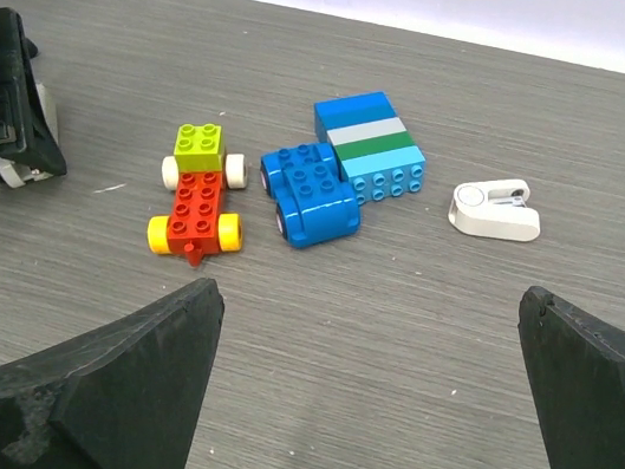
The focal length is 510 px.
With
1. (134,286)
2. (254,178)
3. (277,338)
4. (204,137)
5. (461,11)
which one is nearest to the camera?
(277,338)

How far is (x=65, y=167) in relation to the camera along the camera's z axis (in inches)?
17.23

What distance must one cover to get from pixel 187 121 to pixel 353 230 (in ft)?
0.68

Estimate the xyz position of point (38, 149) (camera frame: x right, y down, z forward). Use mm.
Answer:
(-187, -59, 379)

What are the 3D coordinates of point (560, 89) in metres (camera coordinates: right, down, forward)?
(0.257, -0.151, 0.501)

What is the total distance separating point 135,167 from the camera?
0.45 m

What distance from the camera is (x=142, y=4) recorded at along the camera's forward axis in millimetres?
629

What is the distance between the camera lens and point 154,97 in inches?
20.10

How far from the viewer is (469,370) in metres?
0.32

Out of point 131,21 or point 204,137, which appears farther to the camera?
point 131,21

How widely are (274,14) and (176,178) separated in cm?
29.8

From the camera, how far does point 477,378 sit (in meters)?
0.31

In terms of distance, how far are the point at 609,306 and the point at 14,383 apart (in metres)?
0.36

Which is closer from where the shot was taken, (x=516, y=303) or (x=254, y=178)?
(x=516, y=303)

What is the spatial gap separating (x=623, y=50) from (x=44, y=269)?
599mm

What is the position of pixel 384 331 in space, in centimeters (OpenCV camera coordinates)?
(4.9, 6.4, 33.7)

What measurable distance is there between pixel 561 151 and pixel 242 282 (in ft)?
1.00

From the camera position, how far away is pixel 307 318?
1.137 ft

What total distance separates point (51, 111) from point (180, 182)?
16.1 cm

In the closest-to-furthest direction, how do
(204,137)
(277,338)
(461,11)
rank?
(277,338) < (204,137) < (461,11)

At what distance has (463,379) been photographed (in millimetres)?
311

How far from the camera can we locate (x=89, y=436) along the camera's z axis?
88 millimetres

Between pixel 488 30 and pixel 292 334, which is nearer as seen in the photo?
pixel 292 334
